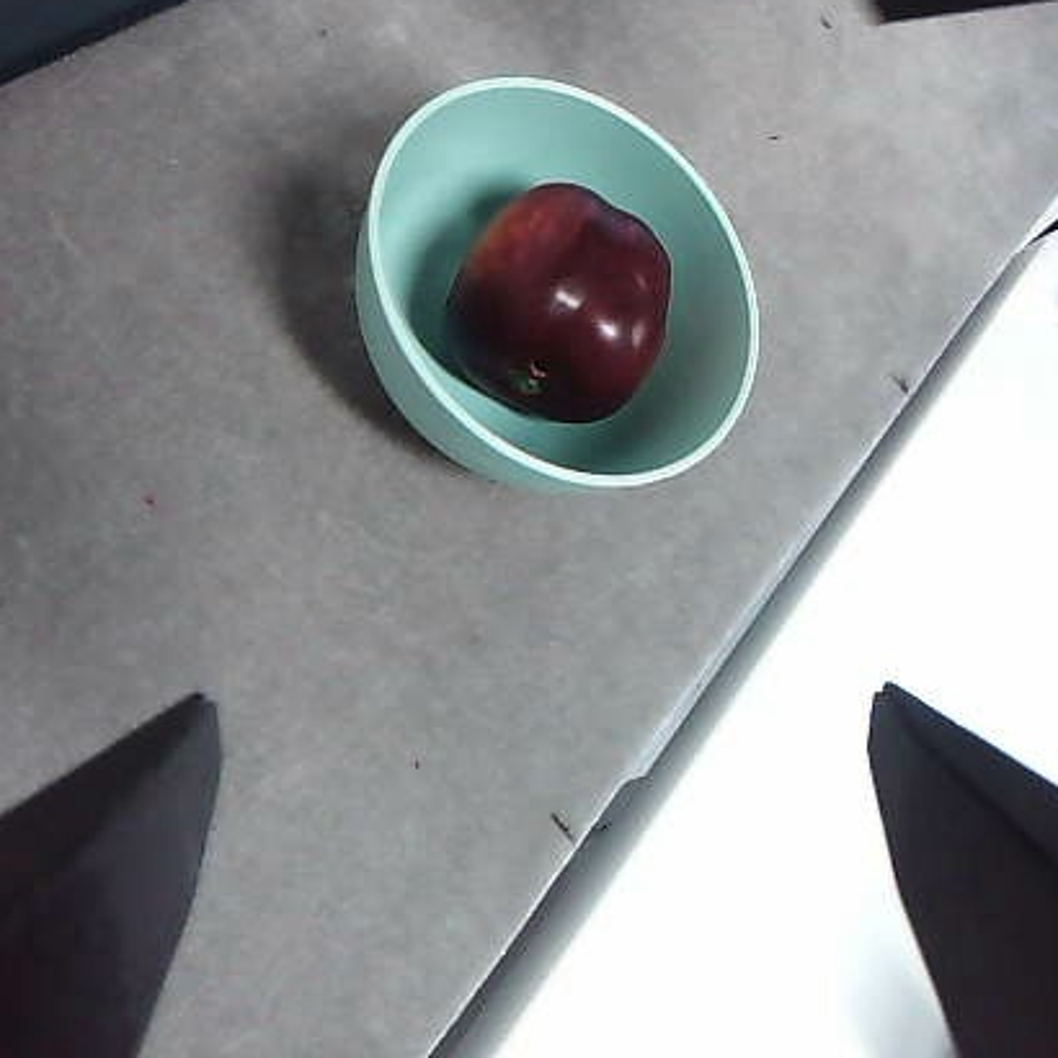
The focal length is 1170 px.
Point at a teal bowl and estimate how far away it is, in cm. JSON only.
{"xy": [504, 135], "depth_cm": 34.7}
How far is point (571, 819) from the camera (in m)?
0.323
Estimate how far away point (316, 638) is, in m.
0.306
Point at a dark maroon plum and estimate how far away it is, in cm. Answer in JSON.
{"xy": [561, 295], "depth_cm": 31.5}
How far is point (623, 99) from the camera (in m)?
0.422
